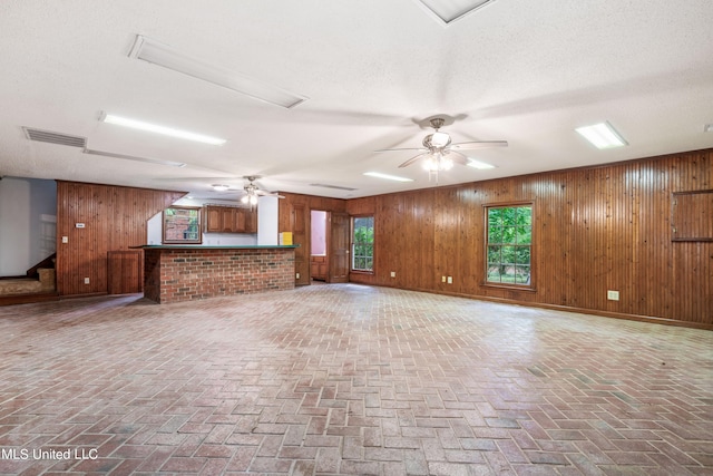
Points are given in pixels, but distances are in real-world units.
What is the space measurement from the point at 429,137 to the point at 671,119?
7.97 ft

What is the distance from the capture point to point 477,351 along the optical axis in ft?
10.7

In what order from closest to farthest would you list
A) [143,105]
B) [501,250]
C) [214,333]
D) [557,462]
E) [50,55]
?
1. [557,462]
2. [50,55]
3. [143,105]
4. [214,333]
5. [501,250]

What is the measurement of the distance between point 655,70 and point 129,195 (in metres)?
8.79

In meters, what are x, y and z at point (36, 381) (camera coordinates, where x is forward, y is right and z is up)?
(2.48, -2.60, -1.17)

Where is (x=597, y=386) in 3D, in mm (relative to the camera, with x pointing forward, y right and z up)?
(2490, 1966, -1208)

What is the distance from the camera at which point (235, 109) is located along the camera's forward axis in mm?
2938

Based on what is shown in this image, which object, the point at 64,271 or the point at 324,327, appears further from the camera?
the point at 64,271

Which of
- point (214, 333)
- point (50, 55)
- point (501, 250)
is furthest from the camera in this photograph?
point (501, 250)

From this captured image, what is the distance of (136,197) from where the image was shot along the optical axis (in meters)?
7.08

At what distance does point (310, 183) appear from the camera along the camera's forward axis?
6.79 metres

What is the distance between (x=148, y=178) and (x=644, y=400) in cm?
778

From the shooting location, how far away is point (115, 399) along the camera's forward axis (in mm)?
2215

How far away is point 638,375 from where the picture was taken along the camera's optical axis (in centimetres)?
270

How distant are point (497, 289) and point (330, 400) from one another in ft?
16.0

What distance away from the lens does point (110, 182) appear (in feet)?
21.2

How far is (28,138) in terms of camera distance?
369 cm

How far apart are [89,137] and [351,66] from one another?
3.51 metres

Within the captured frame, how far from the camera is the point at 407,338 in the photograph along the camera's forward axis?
3.68 m

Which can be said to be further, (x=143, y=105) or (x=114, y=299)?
(x=114, y=299)

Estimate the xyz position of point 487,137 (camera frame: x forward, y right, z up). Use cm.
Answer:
(367, 157, 121)

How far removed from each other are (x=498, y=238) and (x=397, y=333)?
3.52 meters

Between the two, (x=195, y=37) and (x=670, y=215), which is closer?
(x=195, y=37)
